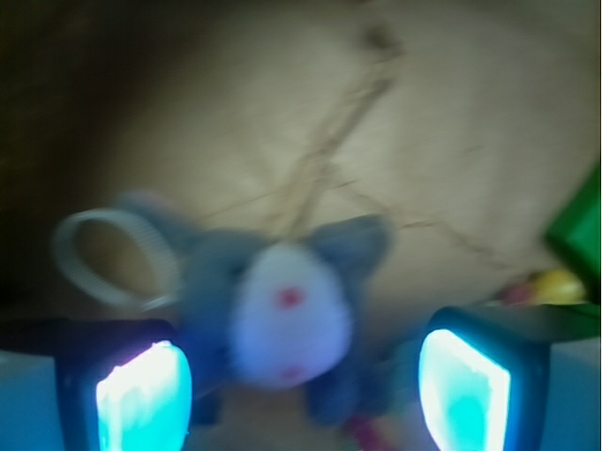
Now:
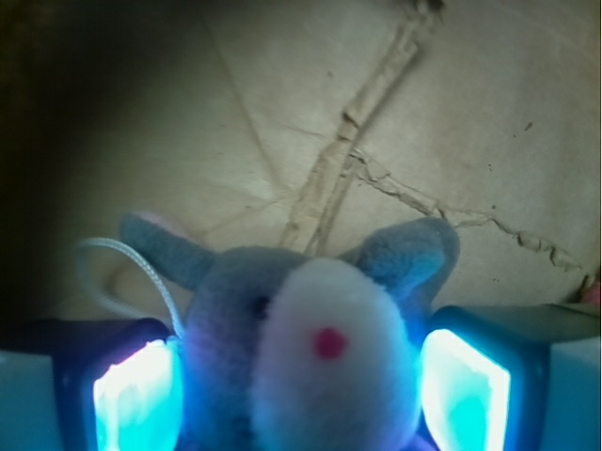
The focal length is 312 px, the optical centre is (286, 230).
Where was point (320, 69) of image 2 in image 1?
[306, 93]
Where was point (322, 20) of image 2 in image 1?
[310, 51]
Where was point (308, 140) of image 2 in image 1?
[292, 149]
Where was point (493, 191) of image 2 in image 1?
[441, 200]
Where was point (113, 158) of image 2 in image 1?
[132, 153]
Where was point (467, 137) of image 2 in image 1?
[422, 155]
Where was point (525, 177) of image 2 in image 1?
[469, 190]
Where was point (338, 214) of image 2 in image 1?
[312, 211]
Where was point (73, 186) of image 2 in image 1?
[96, 174]
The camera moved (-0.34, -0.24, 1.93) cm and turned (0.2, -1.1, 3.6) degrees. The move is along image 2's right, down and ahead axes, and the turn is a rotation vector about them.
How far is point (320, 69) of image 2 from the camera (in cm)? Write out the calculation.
In image 1: (306, 93)
Lens distortion: small
Corrected for the turn = (306, 93) rotated by (-0.2, 1.1, -3.6) degrees = (303, 93)
Parallax in y = 93 − 69 = 24 px
Pixels from centre = 93 − 230 = -137 px
Depth = (focal length × move down − pixels from centre × move ahead) ÷ parallax = (312 × (-0.24) − (-137) × 1.93) ÷ 24 = (-74.88 − (-264.41)) ÷ 24 = 189.53 ÷ 24 = 7.9 cm
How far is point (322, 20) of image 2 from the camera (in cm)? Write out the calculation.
In image 1: (310, 51)
Lens distortion: too large to triangulate
Depth by eye ≈ 8.0 cm
